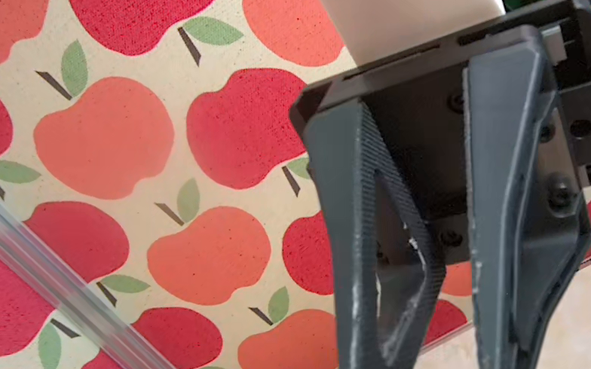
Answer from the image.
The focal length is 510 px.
point x=247, y=333 camera distance (cm)	86.3
point-to-point distance point x=32, y=133–point x=505, y=277 (cm)	76.8
nearer the camera, point x=174, y=265 or point x=505, y=277	point x=505, y=277
point x=247, y=333 ↔ point x=390, y=47 distance (cm)	75.6
depth at point x=252, y=326 (cm)	85.3
viewer distance to point x=32, y=133 (cm)	77.3
point x=390, y=47 camera range (cm)	16.0
point x=515, y=187 depth from viewpoint (cm)	10.8
